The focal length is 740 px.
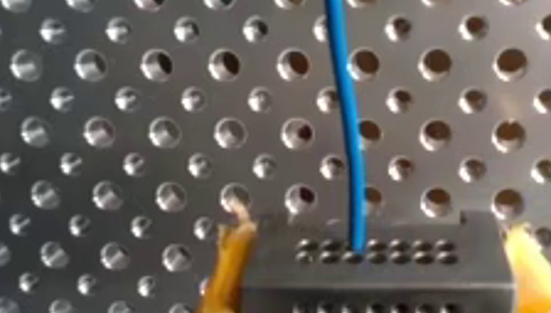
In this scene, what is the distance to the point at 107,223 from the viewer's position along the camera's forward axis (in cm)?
23.8

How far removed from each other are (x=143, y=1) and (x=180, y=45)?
0.016 meters

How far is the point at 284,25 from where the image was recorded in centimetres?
20.7

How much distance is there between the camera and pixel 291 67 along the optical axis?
0.706 ft

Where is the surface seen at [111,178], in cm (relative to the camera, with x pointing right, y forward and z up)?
(-4.9, 23.3, -0.7)

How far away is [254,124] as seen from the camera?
217 millimetres

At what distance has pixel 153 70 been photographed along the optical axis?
22.3cm

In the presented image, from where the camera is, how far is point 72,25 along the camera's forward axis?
222 mm

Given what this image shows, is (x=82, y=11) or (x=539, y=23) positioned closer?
(x=539, y=23)

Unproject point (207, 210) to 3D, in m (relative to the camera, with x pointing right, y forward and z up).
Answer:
(-0.020, 0.228, -0.016)

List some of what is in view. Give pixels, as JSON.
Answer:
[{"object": "black connector block", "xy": [370, 277]}, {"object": "blue cable", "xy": [340, 50]}]

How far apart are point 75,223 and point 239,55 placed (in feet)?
0.250

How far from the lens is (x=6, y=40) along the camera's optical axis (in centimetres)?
22.8

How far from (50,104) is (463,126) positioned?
0.122 meters

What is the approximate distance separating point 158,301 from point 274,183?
0.056 meters

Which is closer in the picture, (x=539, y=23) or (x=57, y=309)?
(x=539, y=23)

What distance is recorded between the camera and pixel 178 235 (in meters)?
0.233
